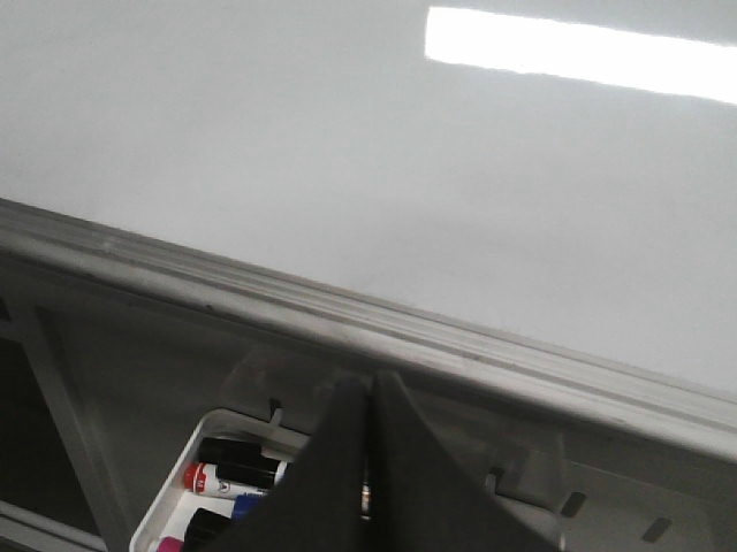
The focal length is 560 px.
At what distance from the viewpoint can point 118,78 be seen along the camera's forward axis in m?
0.220

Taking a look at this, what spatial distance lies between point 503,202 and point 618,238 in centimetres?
3.9

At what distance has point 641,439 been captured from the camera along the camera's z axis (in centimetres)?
21.5

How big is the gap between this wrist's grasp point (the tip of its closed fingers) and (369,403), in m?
0.019

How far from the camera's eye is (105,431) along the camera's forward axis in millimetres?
408

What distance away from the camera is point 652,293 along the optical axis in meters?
0.187

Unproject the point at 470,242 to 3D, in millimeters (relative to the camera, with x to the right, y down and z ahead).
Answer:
(34, -8, 199)

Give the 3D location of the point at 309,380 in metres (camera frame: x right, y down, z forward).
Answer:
(-0.031, 0.057, 0.277)

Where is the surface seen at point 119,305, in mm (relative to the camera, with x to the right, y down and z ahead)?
(-127, 21, 285)

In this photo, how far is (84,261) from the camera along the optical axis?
244 millimetres

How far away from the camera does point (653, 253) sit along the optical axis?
18.7 centimetres

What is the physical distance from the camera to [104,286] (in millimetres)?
266

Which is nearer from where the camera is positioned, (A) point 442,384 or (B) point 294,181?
(B) point 294,181

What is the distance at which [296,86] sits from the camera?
20.9cm

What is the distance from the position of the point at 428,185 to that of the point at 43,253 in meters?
0.173

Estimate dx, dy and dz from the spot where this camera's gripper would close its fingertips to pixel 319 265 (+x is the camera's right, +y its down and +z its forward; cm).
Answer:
(-2.0, -3.1, 8.9)

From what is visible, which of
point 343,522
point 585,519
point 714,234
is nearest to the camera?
point 343,522

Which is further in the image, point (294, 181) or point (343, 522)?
point (294, 181)

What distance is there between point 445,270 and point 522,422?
0.087 metres

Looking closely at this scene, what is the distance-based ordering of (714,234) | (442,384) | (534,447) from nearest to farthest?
(714,234) < (442,384) < (534,447)

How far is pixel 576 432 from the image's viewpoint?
233 mm

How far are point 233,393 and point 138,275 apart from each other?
0.109 meters

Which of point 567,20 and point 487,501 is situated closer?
point 487,501

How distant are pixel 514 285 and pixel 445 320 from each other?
27mm

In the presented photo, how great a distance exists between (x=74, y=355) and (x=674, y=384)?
32.2 cm

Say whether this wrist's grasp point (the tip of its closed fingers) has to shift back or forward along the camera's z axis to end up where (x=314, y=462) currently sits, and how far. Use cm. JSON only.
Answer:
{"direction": "back", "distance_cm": 3.7}

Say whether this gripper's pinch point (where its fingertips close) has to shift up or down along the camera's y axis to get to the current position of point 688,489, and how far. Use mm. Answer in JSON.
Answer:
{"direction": "down", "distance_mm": 66}
